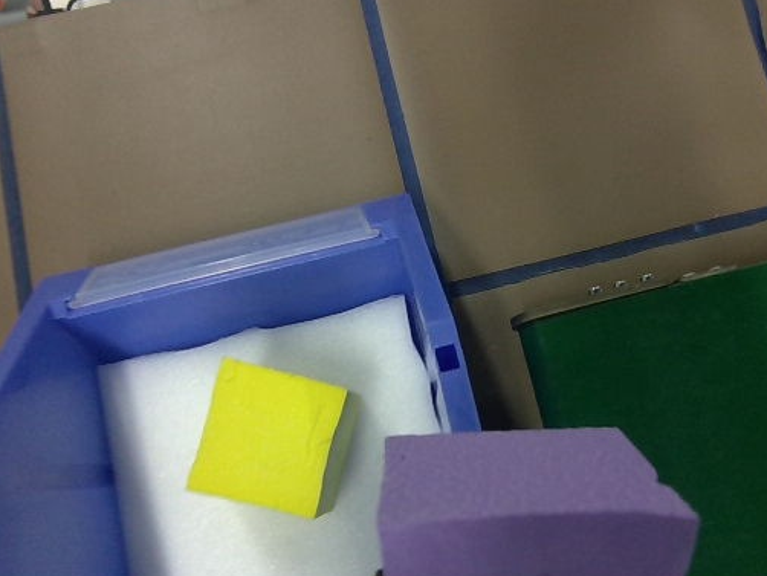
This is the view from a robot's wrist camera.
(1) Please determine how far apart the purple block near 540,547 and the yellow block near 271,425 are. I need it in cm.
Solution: Around 21.1 cm
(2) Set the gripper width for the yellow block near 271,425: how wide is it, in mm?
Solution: Around 58 mm
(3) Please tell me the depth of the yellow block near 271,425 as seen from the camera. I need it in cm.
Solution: Around 31.9 cm
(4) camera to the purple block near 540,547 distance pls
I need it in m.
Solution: Around 0.136 m
